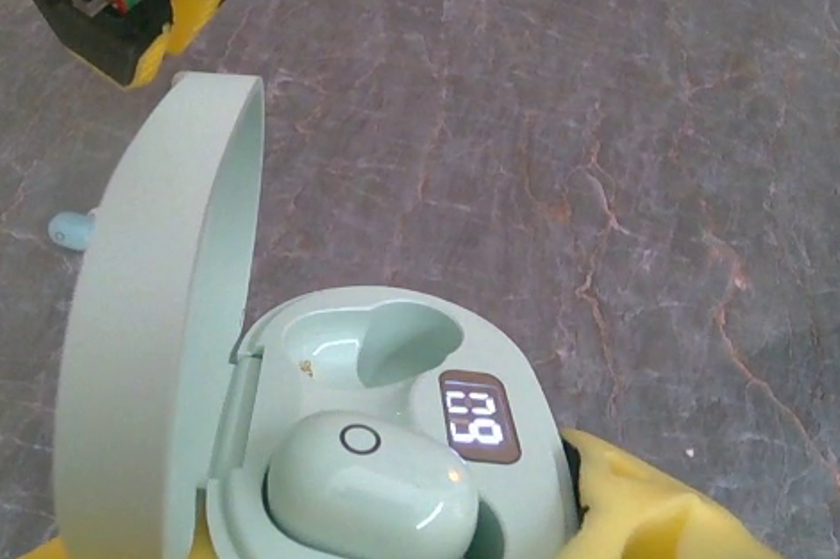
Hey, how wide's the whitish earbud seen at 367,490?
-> 1.3 centimetres
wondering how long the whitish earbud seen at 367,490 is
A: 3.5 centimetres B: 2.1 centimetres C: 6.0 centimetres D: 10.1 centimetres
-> B
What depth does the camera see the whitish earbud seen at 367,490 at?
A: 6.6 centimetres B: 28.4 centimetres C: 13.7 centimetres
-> A
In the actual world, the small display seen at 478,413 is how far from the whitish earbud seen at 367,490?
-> 2.2 centimetres
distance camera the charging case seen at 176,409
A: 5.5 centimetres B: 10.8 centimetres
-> A
